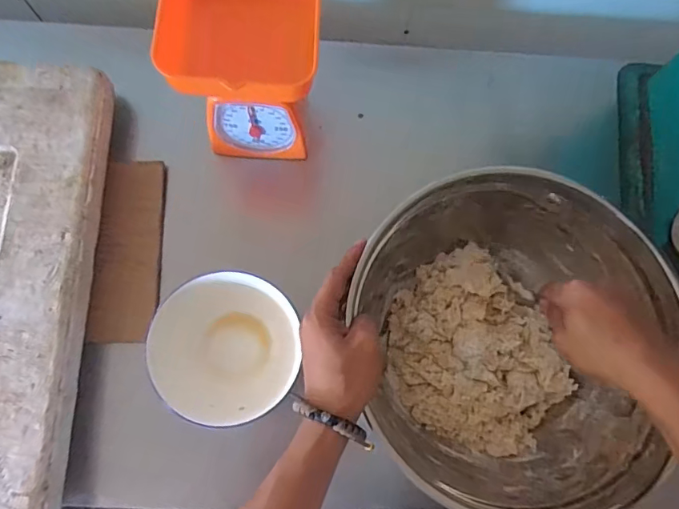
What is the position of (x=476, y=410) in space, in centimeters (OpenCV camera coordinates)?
(14.0, 16.0, 50.5)

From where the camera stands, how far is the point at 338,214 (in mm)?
700

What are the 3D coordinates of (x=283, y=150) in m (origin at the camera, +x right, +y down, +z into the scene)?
(-0.072, -0.133, 0.612)

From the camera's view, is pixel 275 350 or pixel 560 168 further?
pixel 560 168

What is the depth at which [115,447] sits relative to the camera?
56.9 cm

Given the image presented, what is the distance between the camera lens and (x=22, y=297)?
514mm

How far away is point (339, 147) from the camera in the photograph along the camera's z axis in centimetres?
66.9

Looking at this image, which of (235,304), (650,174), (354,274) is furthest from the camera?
(650,174)

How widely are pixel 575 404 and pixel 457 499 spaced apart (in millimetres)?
195

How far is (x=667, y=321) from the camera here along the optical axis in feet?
1.50

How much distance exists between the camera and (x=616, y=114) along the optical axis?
660 mm

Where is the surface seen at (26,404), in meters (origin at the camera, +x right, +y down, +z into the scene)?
(-0.321, 0.153, 0.500)

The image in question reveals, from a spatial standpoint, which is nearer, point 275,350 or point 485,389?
point 485,389

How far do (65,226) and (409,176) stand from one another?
1.434 feet

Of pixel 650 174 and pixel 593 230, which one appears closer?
pixel 593 230

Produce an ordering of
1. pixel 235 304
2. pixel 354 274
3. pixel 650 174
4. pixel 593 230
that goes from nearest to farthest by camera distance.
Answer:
pixel 354 274
pixel 593 230
pixel 235 304
pixel 650 174

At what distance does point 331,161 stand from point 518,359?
1.153 ft

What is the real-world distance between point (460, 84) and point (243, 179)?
32.0 cm

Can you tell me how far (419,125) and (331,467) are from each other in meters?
0.45

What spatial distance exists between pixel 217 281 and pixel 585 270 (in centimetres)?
40.9

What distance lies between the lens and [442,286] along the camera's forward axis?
1.768ft

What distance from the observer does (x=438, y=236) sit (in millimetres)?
616

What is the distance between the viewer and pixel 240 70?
0.48 metres
